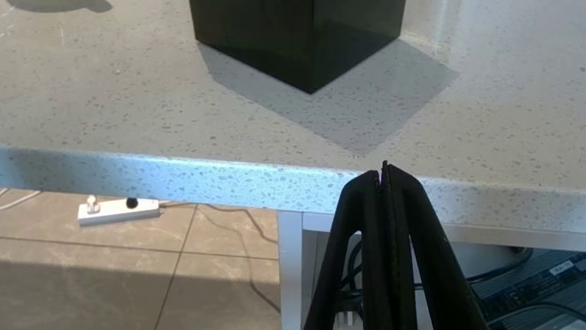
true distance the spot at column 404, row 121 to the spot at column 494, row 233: 4in
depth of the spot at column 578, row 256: 27in
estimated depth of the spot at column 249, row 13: 16in
